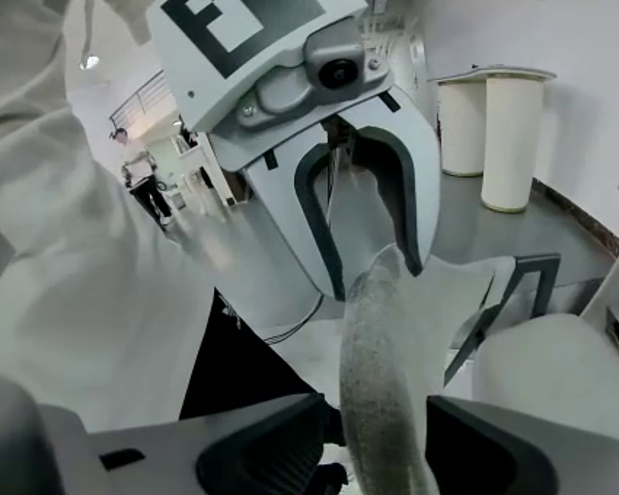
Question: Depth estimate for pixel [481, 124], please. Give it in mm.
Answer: Roughly 1185 mm.

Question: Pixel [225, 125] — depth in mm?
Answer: Looks like 125 mm.

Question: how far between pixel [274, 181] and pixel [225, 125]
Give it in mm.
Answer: 45 mm or so.

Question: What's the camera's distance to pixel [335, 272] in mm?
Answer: The camera is 125 mm from pixel [335, 272].

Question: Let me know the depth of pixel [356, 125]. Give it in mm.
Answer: Looks like 116 mm.

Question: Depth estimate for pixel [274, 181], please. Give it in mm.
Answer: Pixel [274, 181] sits about 125 mm away.

